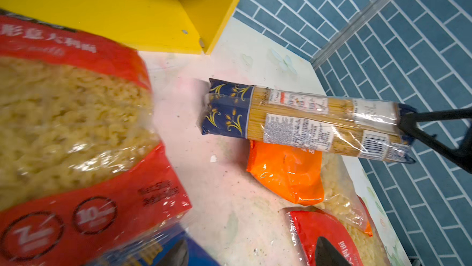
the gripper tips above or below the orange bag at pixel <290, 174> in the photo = below
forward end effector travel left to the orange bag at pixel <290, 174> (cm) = 17.0
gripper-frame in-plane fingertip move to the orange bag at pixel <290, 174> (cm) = right 6.6, then down 8.4
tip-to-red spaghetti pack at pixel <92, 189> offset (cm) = left 10.7, then up 0.6, then forward 3.6
